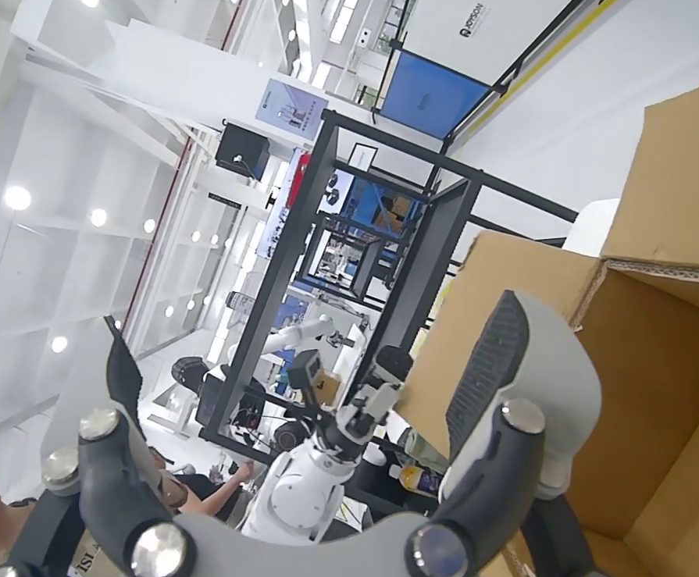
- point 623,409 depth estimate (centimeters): 33.3
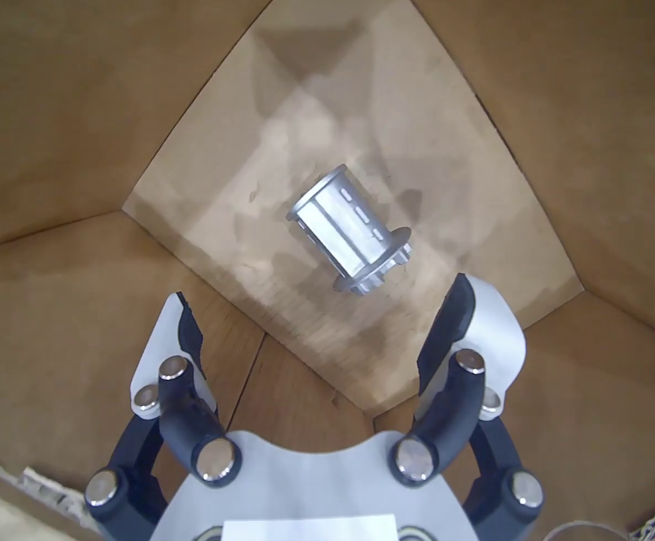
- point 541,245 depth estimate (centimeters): 21.8
